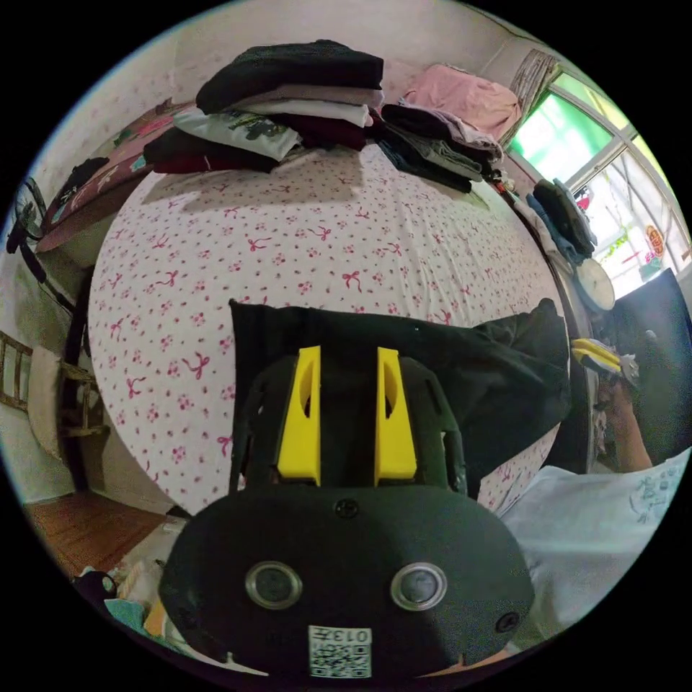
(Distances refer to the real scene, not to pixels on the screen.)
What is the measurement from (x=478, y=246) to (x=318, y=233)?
0.342 m

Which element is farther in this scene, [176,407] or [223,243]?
[223,243]

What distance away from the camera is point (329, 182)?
28.3cm

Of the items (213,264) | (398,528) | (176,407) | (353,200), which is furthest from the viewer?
(353,200)

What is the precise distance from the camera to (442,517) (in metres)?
0.042

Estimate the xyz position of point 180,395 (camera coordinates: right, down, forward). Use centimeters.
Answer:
(-16.6, 4.3, 15.7)

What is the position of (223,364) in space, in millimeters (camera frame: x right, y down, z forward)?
(-122, 12, 177)

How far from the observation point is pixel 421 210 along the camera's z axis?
12.69 inches

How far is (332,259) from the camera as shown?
9.35 inches

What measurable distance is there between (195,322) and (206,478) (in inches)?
6.24

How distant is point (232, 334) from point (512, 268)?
574 mm

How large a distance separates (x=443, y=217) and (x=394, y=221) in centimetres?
14.6

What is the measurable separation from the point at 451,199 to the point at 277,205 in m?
0.419

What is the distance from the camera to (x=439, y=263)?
0.288 m

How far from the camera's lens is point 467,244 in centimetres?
33.2

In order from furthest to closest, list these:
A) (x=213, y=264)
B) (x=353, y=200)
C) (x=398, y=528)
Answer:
1. (x=353, y=200)
2. (x=213, y=264)
3. (x=398, y=528)

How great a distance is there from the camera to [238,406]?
170mm

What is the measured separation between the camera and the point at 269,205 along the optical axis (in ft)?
0.783

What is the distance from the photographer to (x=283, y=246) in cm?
22.6

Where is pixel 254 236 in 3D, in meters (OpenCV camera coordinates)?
(-0.120, -0.149, 0.220)

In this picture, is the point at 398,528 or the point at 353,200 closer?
the point at 398,528

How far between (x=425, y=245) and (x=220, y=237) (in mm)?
305

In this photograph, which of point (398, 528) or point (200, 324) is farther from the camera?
point (200, 324)
